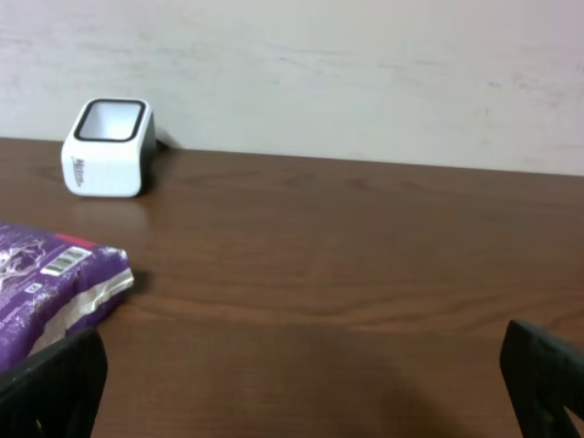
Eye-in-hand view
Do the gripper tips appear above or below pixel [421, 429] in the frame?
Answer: above
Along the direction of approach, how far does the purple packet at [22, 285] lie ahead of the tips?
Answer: 140 millimetres
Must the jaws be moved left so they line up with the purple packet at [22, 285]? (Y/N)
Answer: Y
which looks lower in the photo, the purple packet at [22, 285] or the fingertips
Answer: the fingertips
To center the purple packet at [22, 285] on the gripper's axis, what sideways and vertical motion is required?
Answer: 179 millimetres to the left, 75 millimetres down
